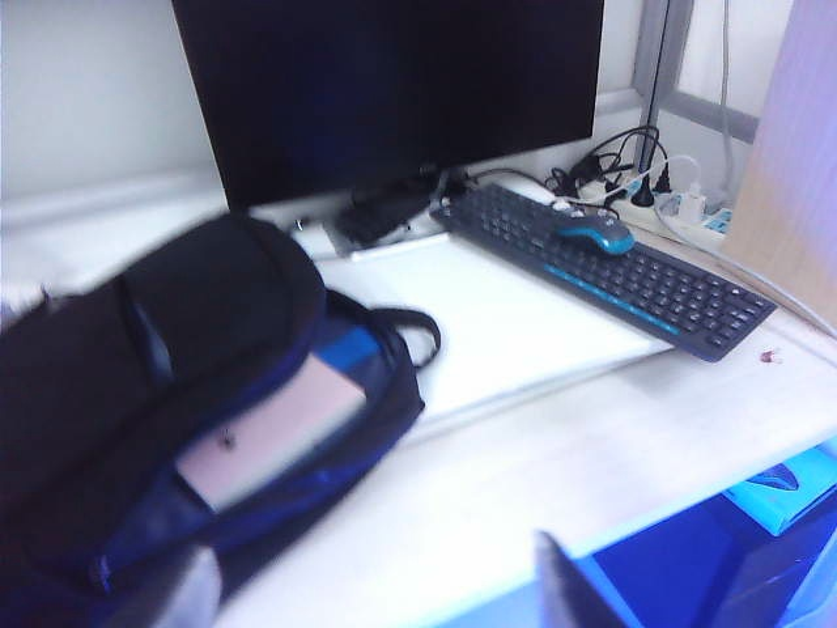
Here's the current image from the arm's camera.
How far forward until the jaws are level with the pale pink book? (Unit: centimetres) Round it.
31 centimeters.

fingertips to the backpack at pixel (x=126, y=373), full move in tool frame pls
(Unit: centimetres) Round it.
Left by 23 centimeters / down by 19 centimeters / forward by 32 centimeters.

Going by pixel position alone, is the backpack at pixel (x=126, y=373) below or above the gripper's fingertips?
Above.

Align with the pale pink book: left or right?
Left.

